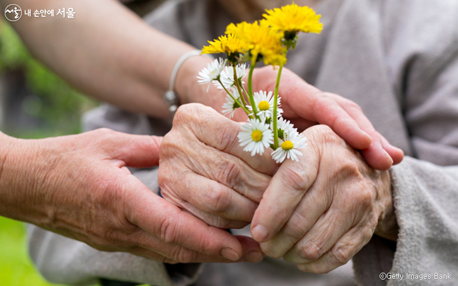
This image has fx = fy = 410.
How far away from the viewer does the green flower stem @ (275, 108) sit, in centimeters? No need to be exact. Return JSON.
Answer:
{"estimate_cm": 29}
